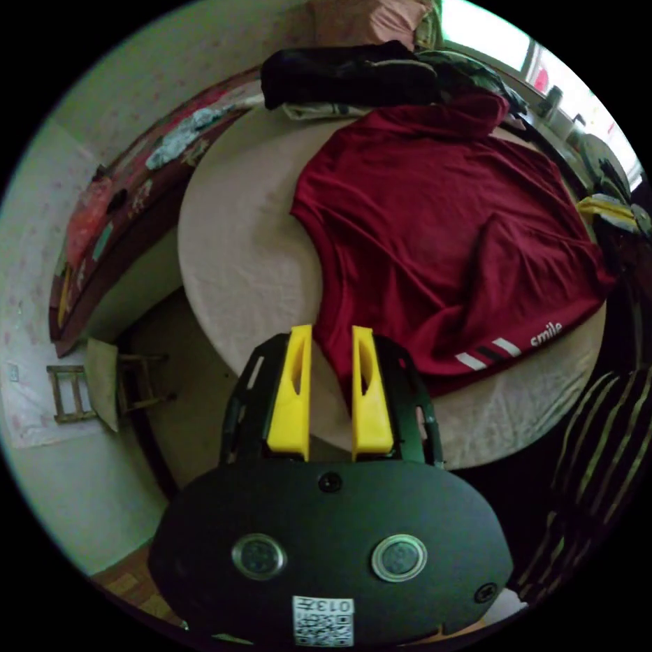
Operator: how far between the surface at (390, 215) and the surface at (463, 279)
Robot: 13.4 centimeters.
Operator: how far between the surface at (471, 298) and the surface at (365, 291)
Robot: 13.5 centimeters.
Operator: how far between the surface at (205, 240) and the surface at (482, 192)
Robot: 49.7 centimeters.
Operator: Looking at this photo, what's the depth of the surface at (463, 279)?
Robot: 21.9 centimeters.
